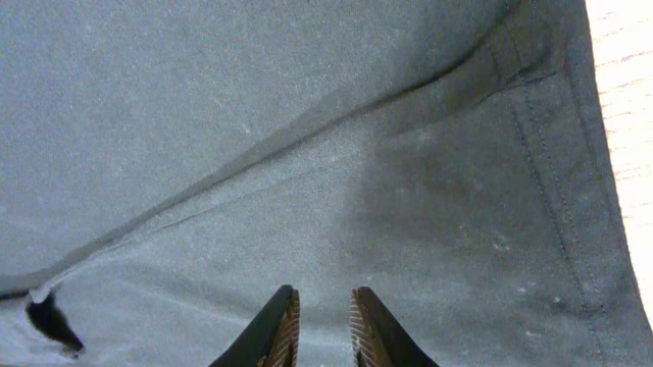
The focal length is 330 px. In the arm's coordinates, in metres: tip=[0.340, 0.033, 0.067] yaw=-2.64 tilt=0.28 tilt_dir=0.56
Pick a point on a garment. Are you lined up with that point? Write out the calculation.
Garment: pixel (332, 147)
Going straight down, the gripper lands at: (367, 191)
Error right in the picture ~ -0.018 m
Error up in the picture ~ 0.020 m
Picture right, in the arm's axes = (cos(yaw), sin(yaw)) = (cos(-2.64), sin(-2.64)) = (-0.877, -0.481)
Picture up, in the arm's axes = (-sin(yaw), cos(yaw)) = (0.481, -0.877)
Move = error right * picture right + error up * picture up = -0.018 * (-0.877, -0.481) + 0.020 * (0.481, -0.877) = (0.025, -0.009) m
Goal = tip + move = (0.340, 0.033) + (0.025, -0.009) = (0.365, 0.024) m
Length of the move = sqrt(0.025**2 + (-0.009)**2) = 0.027 m
Lined up (within 0.02 m)? 0.027 >= 0.02, so no
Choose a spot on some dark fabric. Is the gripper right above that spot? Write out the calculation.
Dark fabric: pixel (427, 193)
Going straight down, the gripper lands at: (367, 191)
Error right in the picture ~ 0.027 m
Error up in the picture ~ 0.003 m
Picture right, in the arm's axes = (cos(yaw), sin(yaw)) = (cos(-2.64), sin(-2.64)) = (-0.877, -0.481)
Picture up, in the arm's axes = (-sin(yaw), cos(yaw)) = (0.481, -0.877)
Move = error right * picture right + error up * picture up = 0.027 * (-0.877, -0.481) + 0.003 * (0.481, -0.877) = (-0.022, -0.016) m
Goal = tip + move = (0.340, 0.033) + (-0.022, -0.016) = (0.318, 0.017) m
Length of the move = sqrt((-0.022)**2 + (-0.016)**2) = 0.027 m
Lined up (within 0.02 m)? 0.027 >= 0.02, so no
